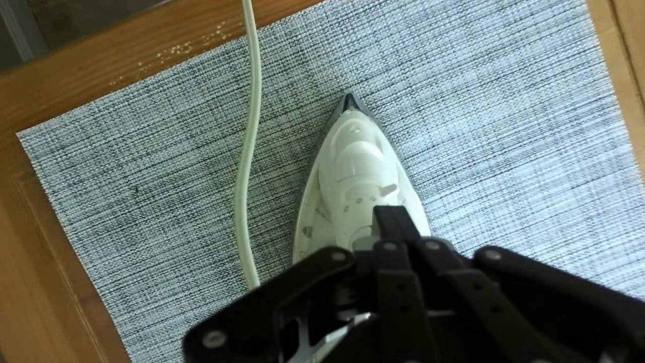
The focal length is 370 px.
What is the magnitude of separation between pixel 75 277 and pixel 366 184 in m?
0.267

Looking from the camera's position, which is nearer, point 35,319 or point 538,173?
point 538,173

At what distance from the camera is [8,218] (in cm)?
30.8

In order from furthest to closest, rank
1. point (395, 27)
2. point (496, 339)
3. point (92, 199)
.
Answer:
point (92, 199) > point (395, 27) > point (496, 339)

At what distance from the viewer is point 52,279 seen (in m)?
0.315

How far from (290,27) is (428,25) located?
10.6cm

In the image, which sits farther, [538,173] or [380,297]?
[538,173]

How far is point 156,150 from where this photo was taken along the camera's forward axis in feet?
0.982

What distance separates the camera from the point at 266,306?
0.315 ft

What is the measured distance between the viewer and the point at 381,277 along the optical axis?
0.338ft

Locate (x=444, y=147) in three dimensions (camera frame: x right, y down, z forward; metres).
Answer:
(0.096, -0.029, 0.296)

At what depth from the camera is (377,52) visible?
28.7 centimetres

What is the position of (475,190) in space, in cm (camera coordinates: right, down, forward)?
(12.2, 0.6, 30.0)

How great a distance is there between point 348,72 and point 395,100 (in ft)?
0.140

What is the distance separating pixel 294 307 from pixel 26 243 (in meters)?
0.323

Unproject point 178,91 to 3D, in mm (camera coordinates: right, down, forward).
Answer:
(-115, -73, 292)

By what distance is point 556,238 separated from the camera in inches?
11.97

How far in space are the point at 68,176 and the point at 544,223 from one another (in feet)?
1.281

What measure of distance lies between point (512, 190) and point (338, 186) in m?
0.160

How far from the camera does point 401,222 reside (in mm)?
148

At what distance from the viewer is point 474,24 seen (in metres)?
0.284

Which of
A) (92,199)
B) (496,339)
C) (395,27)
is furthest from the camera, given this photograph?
(92,199)

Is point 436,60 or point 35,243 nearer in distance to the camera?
point 436,60
